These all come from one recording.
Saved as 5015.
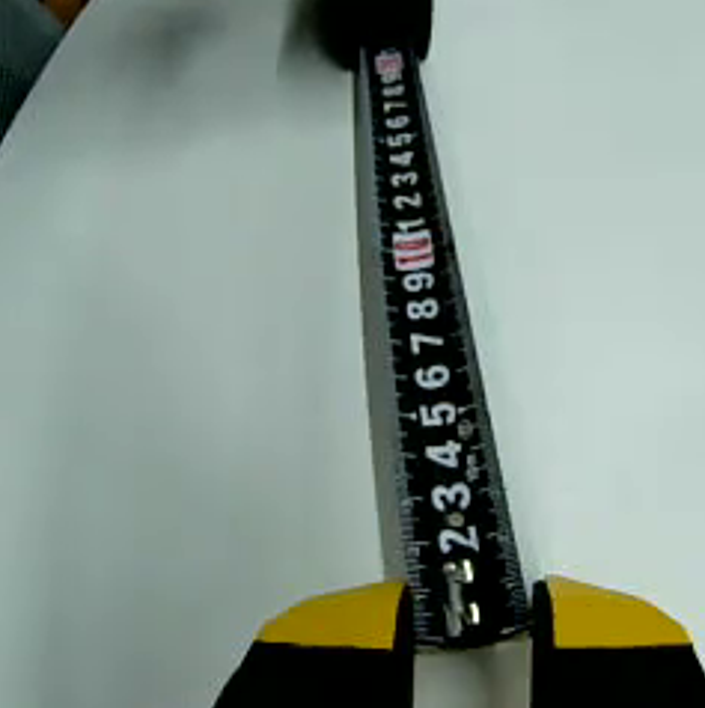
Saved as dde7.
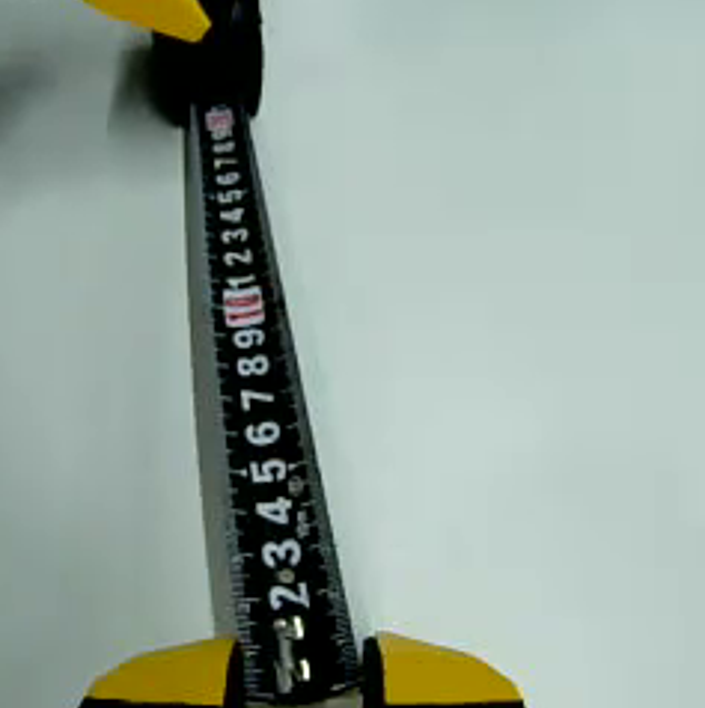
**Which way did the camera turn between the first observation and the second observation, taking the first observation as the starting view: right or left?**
right

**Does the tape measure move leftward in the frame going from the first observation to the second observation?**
yes

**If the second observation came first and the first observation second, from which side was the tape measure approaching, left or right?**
left

